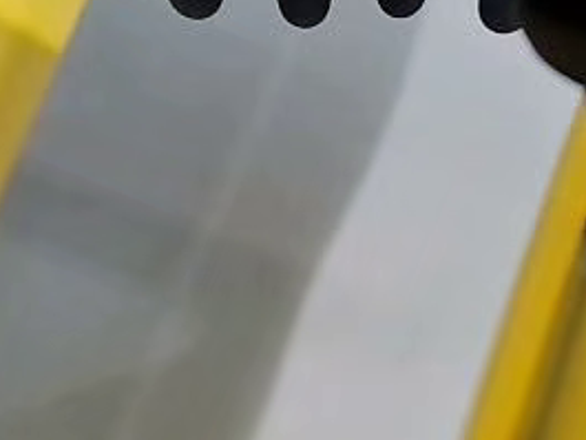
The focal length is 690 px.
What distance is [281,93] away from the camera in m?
0.563

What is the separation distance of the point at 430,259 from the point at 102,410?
0.960 ft

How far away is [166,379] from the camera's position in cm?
57.8

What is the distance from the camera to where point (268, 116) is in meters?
0.564

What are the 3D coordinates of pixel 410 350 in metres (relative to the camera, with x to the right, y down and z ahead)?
(0.102, 0.112, 0.602)

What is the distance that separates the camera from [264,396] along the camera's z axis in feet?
1.933

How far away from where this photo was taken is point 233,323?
58.0cm

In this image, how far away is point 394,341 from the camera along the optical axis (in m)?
0.599

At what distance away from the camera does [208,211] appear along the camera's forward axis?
0.567 m

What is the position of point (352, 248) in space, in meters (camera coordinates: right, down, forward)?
(0.051, 0.024, 0.586)

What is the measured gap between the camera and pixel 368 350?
59.7 centimetres

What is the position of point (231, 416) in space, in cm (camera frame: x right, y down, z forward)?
(-4.9, 16.0, 58.8)

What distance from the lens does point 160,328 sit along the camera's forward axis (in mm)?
573
